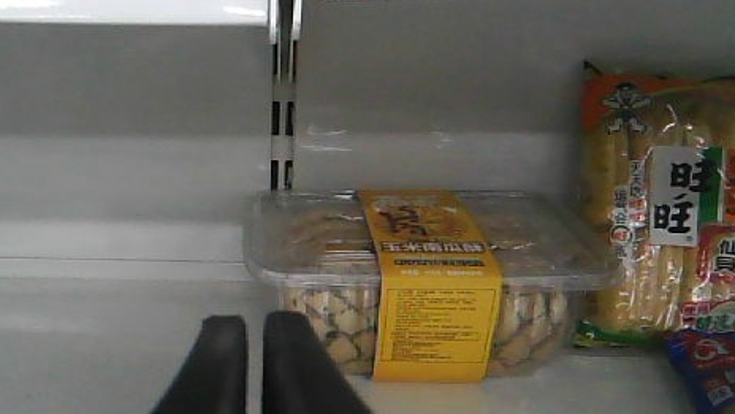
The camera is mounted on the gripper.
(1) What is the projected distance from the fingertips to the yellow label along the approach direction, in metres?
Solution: 0.327 meters.
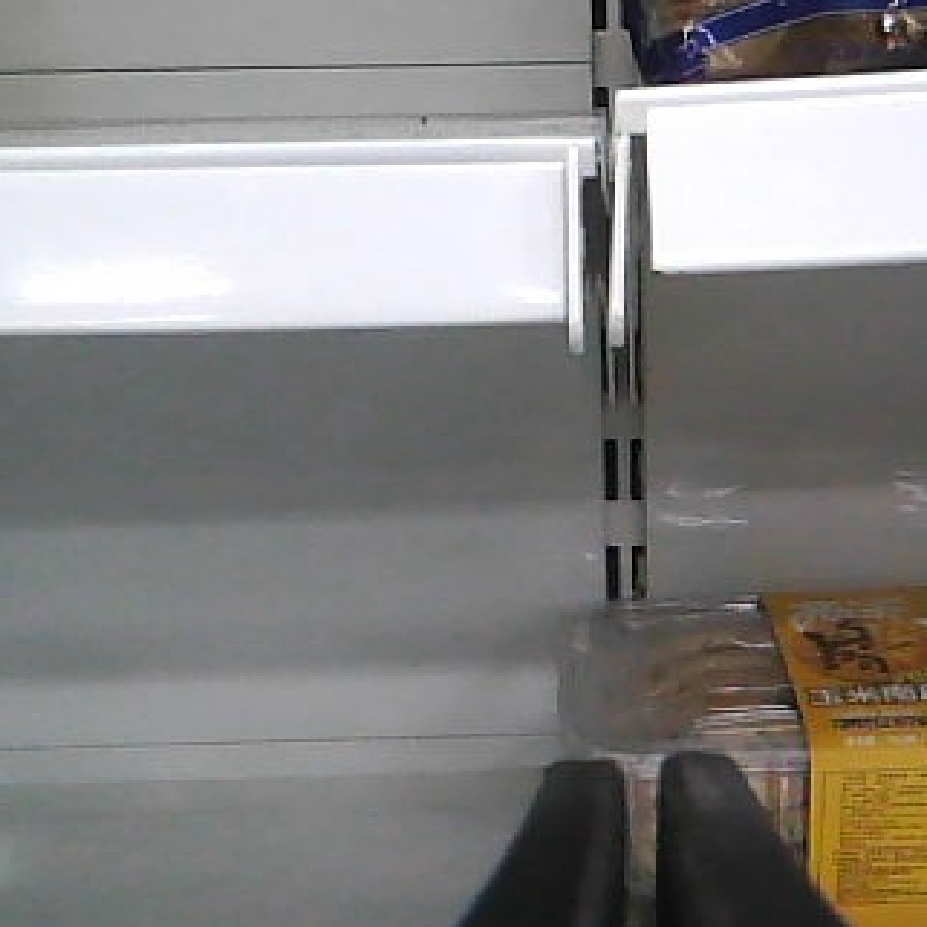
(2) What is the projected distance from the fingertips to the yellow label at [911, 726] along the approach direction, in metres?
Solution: 0.334 meters.
